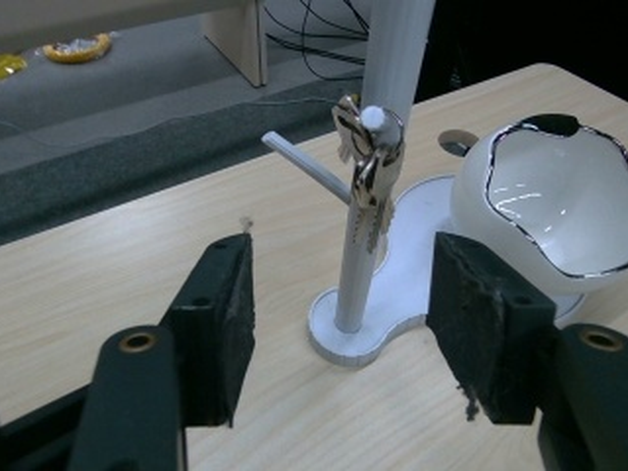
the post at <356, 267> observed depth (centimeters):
24.8
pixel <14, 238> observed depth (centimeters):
111.2
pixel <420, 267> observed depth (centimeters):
33.6
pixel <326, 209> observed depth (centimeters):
39.5
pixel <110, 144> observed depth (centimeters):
136.7
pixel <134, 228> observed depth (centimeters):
37.6
